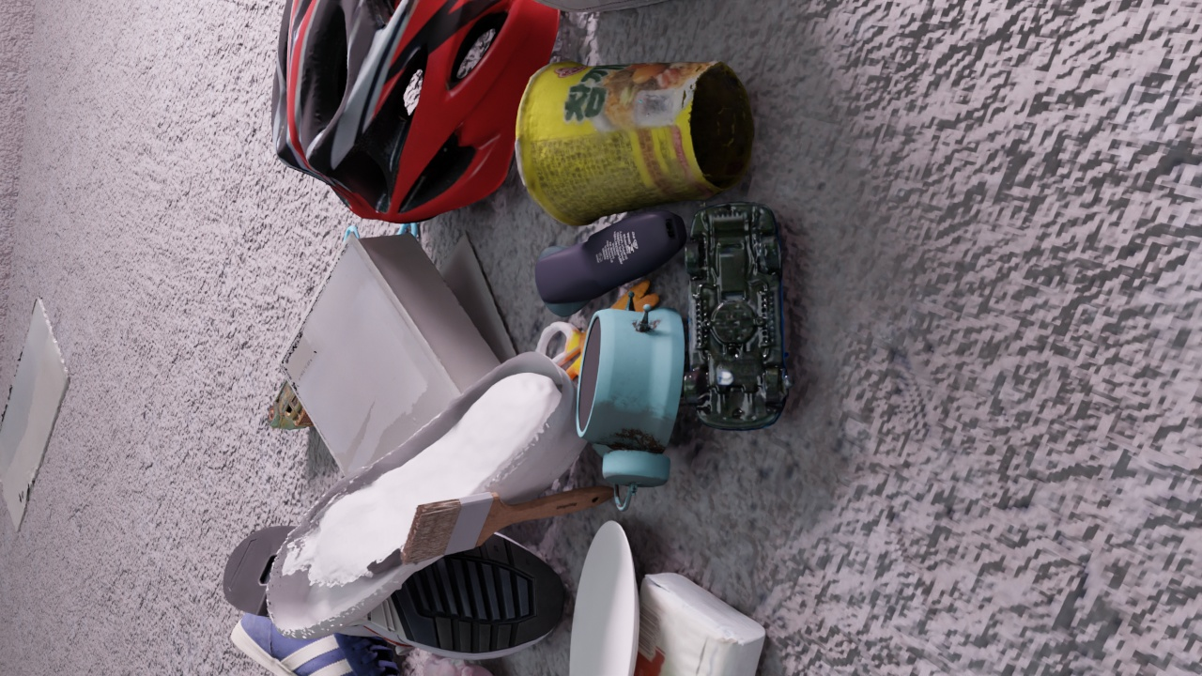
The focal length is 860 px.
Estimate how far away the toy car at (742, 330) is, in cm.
45.6
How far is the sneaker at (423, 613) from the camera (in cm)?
63.8
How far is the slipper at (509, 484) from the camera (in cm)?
55.4
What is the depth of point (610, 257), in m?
0.492
